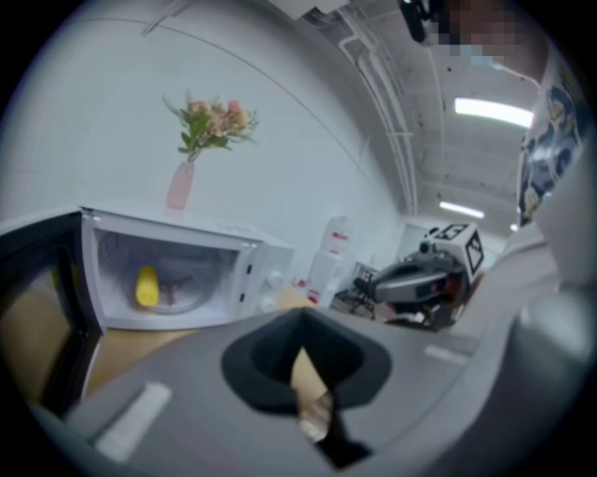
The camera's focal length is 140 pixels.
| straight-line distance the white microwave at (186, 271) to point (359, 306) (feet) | 10 |
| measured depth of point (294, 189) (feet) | 4 |
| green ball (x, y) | not in this picture |
